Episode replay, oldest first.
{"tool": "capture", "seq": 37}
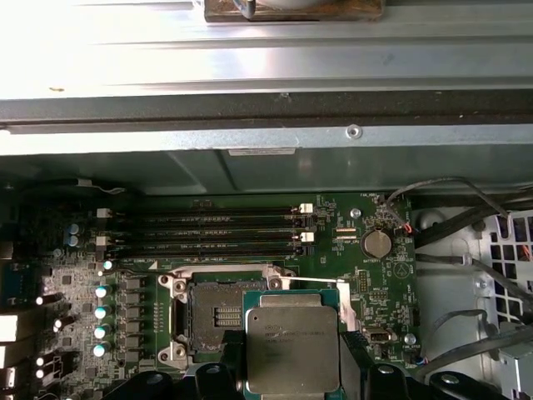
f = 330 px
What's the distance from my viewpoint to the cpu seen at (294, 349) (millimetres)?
147 mm
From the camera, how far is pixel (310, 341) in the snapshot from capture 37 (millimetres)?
147 mm
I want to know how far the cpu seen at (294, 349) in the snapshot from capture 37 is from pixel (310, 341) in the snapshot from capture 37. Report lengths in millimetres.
8 mm
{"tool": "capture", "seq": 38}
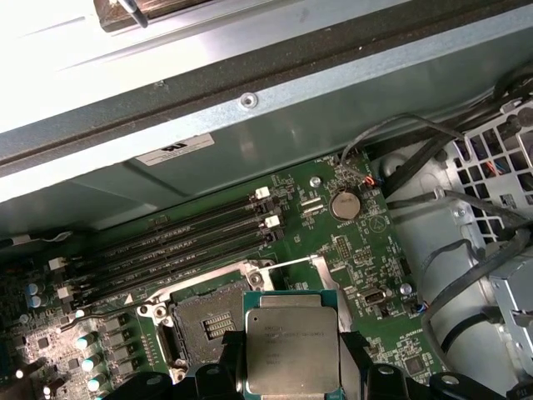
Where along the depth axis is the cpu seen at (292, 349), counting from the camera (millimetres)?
143 mm
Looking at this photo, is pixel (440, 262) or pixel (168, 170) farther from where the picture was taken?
Pixel (440, 262)
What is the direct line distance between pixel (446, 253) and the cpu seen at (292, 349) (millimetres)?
167 mm
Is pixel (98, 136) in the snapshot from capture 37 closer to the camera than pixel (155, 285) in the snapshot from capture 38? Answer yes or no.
Yes
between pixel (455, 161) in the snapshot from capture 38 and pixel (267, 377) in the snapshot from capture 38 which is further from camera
Pixel (455, 161) in the snapshot from capture 38
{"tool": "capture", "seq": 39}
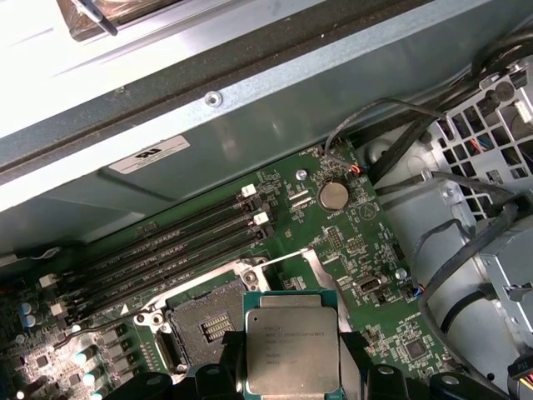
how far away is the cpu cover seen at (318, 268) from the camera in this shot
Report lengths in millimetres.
235 mm
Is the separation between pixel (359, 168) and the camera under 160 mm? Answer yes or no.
No
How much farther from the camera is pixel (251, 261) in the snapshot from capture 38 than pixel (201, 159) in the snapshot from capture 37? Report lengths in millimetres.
81 mm
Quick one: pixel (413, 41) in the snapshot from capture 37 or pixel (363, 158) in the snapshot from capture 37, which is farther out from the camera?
Pixel (413, 41) in the snapshot from capture 37
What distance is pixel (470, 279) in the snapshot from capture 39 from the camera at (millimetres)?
244 mm
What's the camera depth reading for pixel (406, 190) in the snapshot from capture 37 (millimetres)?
246 mm
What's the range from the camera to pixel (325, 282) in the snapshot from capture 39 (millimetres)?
234 mm
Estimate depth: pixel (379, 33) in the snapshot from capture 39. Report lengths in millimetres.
93 mm
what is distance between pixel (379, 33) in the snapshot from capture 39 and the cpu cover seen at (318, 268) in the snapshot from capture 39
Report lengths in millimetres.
170 mm
